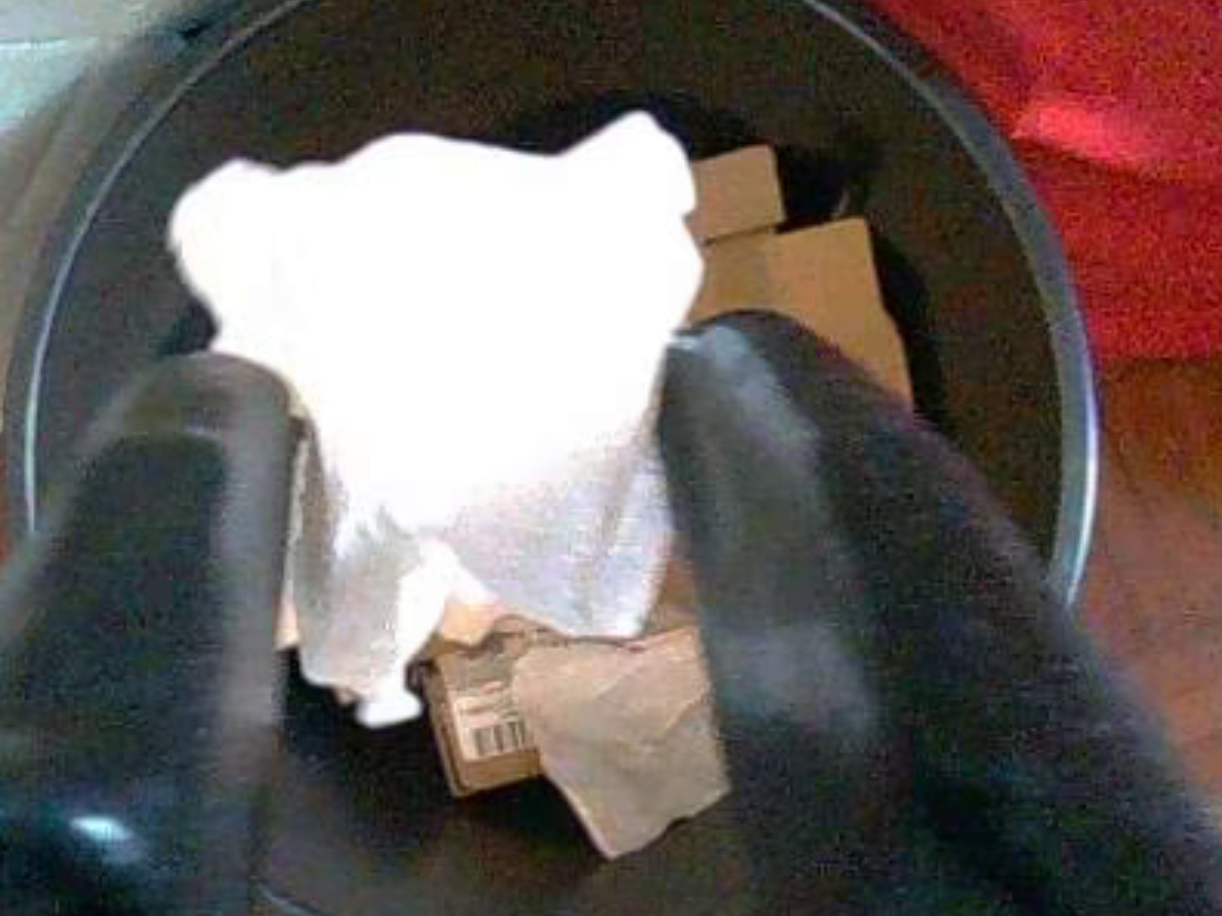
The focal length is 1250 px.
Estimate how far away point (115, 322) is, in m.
0.363
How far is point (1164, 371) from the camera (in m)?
0.585
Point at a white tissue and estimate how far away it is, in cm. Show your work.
Pixel: (455, 303)
Opposite edges: (407, 134), (555, 627)
Span in the image = √((555 − 407)² + (627 − 134)²) = 515 px
Physical span ≈ 4.3 cm
Depth = focal length × physical span / span in the image = 1250 × 4.3 / 515 = 10.4 cm
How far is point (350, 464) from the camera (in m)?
0.097
